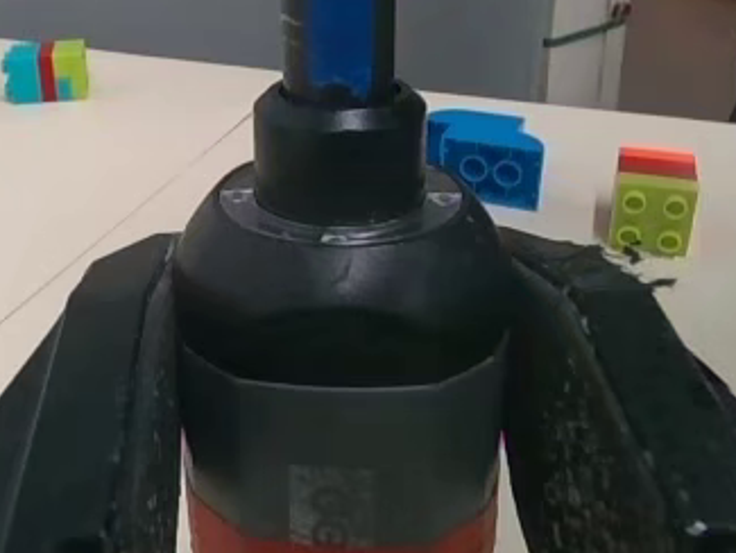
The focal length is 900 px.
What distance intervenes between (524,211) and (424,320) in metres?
0.351

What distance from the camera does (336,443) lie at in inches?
3.22

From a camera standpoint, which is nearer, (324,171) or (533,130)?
(324,171)

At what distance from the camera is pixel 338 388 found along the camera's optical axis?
0.079 meters

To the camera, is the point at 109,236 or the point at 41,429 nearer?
the point at 41,429

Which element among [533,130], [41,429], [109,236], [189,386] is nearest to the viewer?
[41,429]

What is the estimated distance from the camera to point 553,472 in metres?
0.082

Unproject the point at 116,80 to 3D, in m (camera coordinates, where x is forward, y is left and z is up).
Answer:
(0.590, 0.172, 0.134)

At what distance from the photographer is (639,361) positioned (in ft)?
0.242

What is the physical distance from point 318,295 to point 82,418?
2.2 cm

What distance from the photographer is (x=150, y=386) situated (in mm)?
72

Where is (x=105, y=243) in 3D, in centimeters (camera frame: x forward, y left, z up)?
(38.9, 11.7, 1.4)

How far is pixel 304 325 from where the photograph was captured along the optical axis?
78 mm

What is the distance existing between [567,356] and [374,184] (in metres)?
0.022

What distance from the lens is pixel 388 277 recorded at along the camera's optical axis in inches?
3.09

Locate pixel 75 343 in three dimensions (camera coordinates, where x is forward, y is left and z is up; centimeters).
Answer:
(7.3, 2.4, -0.6)

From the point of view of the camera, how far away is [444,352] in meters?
0.080

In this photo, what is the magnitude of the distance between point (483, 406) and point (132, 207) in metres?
0.359

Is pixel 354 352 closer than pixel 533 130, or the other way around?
pixel 354 352

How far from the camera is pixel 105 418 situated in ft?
0.218

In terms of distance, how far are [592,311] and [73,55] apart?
0.525 m

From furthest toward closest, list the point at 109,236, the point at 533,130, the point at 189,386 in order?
the point at 533,130 → the point at 109,236 → the point at 189,386
